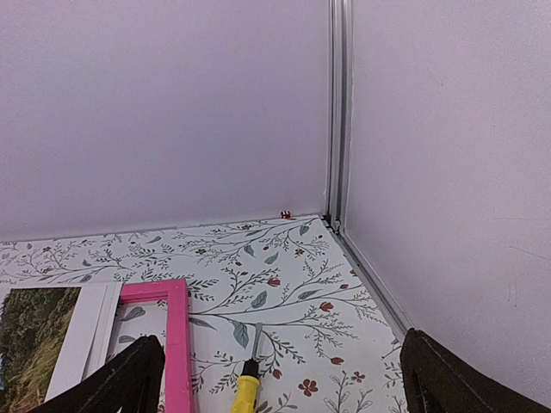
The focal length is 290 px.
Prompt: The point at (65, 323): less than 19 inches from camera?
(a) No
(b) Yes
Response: (b) Yes

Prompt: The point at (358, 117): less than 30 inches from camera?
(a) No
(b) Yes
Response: (b) Yes

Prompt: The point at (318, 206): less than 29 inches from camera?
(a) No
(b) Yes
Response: (b) Yes

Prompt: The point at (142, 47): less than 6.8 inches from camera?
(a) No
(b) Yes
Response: (a) No

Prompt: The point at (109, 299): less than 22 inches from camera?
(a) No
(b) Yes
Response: (b) Yes

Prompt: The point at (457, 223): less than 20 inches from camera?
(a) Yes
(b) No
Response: (a) Yes

